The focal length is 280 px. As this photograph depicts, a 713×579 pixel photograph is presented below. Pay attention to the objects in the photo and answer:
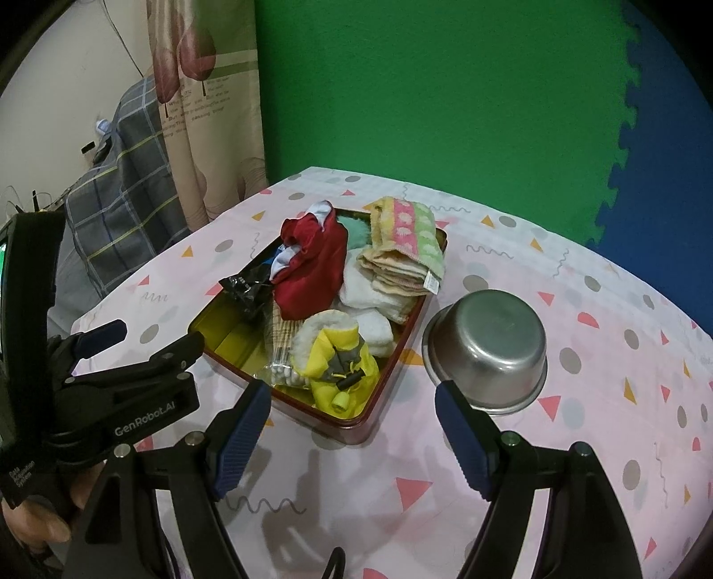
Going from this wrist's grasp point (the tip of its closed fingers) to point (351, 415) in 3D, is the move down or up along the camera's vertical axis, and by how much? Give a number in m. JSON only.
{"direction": "down", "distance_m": 0.037}

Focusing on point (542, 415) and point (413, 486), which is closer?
point (413, 486)

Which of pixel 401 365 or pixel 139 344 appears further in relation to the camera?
pixel 139 344

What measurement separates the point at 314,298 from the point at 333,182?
38.9 cm

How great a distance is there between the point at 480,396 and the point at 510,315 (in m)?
0.07

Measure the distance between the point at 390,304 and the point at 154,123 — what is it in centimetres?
83.9

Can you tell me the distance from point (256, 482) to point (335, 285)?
0.17 m

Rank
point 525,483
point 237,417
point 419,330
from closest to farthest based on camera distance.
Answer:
1. point 525,483
2. point 237,417
3. point 419,330

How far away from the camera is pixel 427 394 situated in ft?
0.69

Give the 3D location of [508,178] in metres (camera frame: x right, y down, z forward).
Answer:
(0.262, -0.215, 0.365)

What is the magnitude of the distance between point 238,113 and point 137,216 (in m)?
0.39

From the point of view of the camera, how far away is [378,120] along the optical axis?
440mm

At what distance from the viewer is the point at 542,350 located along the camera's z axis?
0.18 meters

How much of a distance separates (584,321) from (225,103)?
711 mm

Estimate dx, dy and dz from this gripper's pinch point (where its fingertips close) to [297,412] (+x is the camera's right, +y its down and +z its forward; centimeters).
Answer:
(-3.8, 3.6, 4.7)

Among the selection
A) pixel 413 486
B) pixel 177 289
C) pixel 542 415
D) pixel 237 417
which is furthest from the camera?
pixel 177 289

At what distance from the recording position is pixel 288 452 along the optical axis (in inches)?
7.26

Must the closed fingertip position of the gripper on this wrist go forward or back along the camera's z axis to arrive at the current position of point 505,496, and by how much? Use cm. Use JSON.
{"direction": "back", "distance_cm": 7.9}

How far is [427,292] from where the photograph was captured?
8.33 inches

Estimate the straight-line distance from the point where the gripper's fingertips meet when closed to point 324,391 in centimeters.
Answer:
6.0

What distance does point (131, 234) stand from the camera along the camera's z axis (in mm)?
556

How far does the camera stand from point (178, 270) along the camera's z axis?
35.6 centimetres

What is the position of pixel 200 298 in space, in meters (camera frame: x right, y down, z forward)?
(-0.189, -0.011, 0.308)

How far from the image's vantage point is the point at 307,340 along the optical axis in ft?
0.59

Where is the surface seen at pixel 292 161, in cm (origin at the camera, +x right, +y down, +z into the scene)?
(-15.4, -38.7, 64.1)

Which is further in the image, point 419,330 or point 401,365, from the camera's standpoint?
point 419,330

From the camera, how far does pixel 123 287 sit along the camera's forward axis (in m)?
0.34
